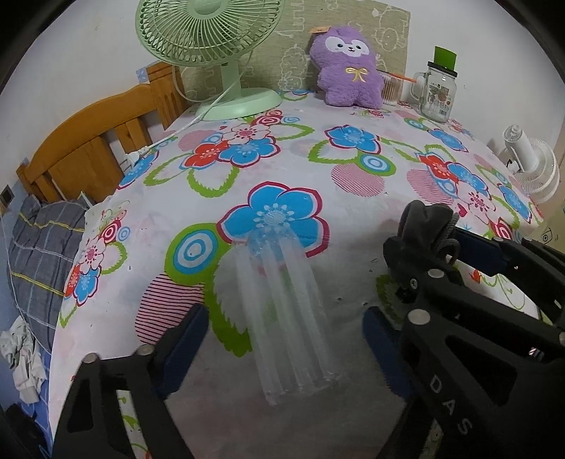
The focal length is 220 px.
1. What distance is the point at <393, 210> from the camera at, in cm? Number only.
17.2
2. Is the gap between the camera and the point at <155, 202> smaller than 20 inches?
yes
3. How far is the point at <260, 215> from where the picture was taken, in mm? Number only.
174
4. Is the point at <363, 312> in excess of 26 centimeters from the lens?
no
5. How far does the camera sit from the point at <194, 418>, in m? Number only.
0.086
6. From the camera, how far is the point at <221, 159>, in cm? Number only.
23.1
